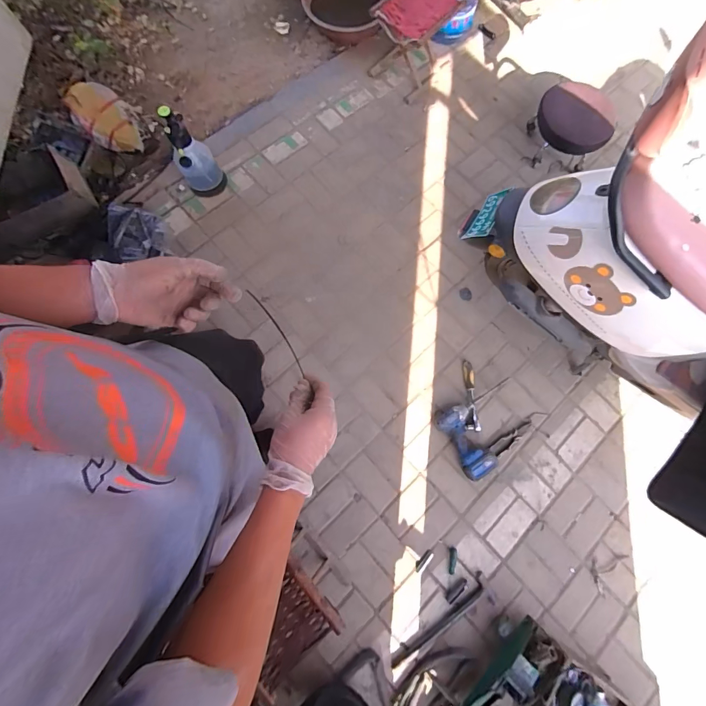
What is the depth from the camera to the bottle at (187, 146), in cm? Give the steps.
Opposite edges: (159, 106), (216, 195)
True span parallel to the image plane: about 38.5 cm
Apparent span = sqrt((216 - 159)^2 + (195 - 106)^2) = 106 px
Focal length: about 370 px
Depth = focal length * true span / apparent span = 370 * 38.5 / 106 = 134.4 cm
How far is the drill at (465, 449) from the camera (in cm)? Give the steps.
Opposite edges: (444, 406), (485, 476)
True span parallel to the image plane: about 28.0 cm
Apparent span = sqrt((485 - 444)^2 + (476 - 406)^2) = 81 px
Depth = focal length * true span / apparent span = 370 * 28.0 / 81 = 127.9 cm
